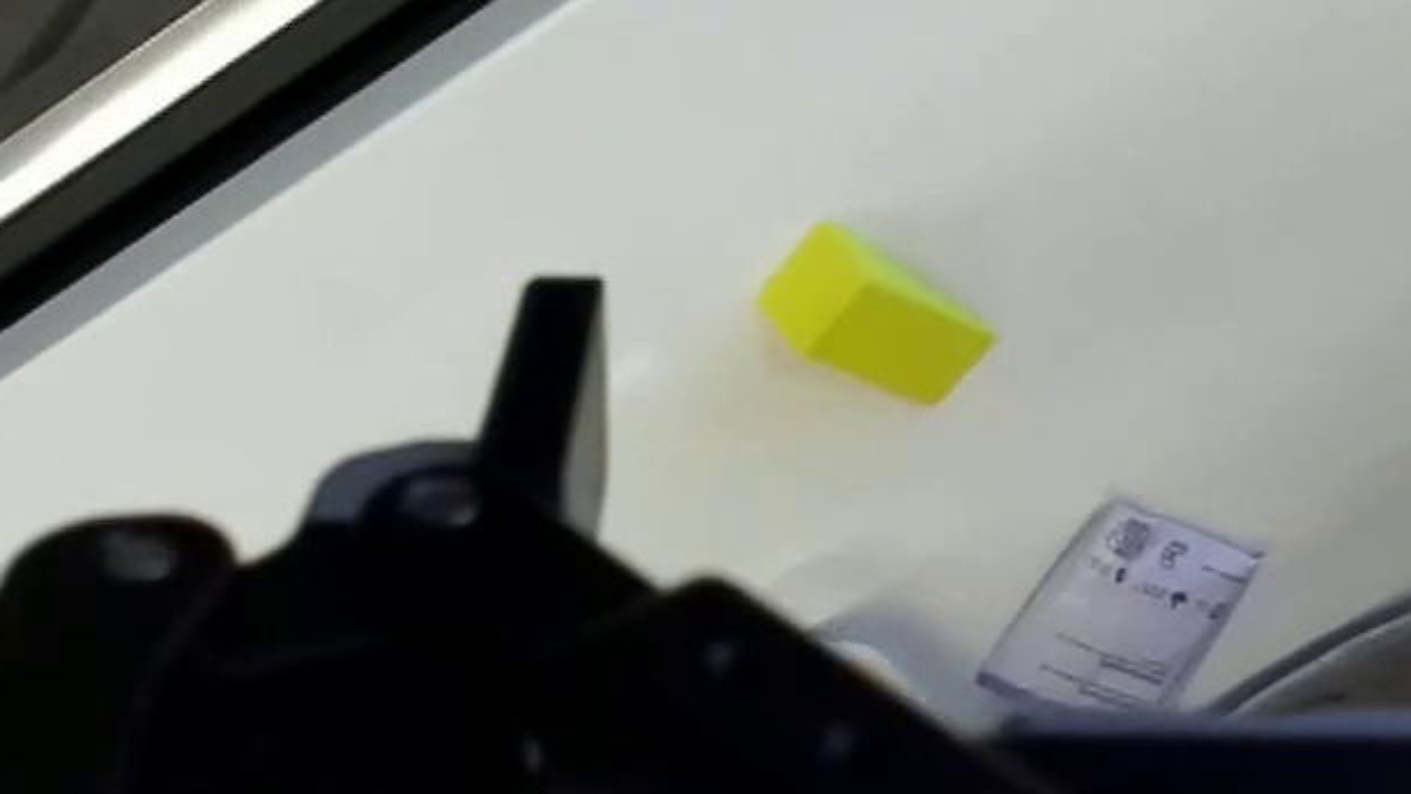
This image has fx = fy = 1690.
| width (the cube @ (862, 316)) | 32 millimeters |
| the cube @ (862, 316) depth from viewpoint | 445 millimeters |
